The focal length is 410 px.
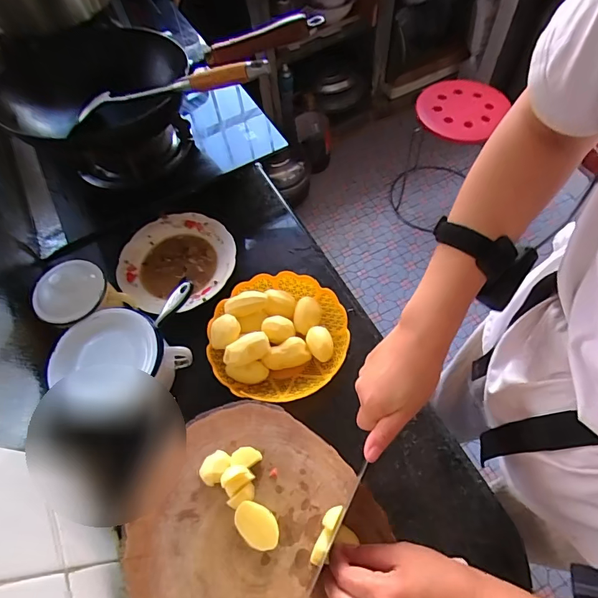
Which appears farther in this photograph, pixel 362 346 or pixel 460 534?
pixel 362 346

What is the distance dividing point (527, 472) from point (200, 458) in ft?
1.257

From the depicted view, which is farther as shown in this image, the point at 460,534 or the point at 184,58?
the point at 184,58

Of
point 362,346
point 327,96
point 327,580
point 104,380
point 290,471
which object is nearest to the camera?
point 327,580

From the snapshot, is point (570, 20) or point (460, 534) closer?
point (570, 20)

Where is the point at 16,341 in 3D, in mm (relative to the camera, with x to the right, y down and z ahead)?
(-365, 54, 531)

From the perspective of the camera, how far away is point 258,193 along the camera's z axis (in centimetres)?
78.0

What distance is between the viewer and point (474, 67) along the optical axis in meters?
1.740

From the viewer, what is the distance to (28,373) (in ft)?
1.726

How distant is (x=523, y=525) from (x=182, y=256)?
667 mm

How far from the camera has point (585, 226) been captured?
32.6 cm

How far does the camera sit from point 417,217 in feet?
5.545

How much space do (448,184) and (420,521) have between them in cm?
156.5

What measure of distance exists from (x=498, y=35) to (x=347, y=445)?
68.22 inches

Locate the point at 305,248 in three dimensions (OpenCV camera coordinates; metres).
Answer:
(0.012, -0.091, 0.734)

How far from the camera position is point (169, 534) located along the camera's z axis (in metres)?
0.476

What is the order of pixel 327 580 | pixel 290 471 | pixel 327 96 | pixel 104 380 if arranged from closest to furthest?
pixel 327 580, pixel 290 471, pixel 104 380, pixel 327 96

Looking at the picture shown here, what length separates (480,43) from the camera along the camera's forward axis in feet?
5.511

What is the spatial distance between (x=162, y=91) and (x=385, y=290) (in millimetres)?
1118

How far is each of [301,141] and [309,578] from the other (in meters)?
1.642

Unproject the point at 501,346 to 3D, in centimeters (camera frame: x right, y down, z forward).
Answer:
(22.6, 5.3, 46.1)

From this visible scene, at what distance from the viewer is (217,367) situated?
0.593m

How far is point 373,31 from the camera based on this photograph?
157.6 centimetres
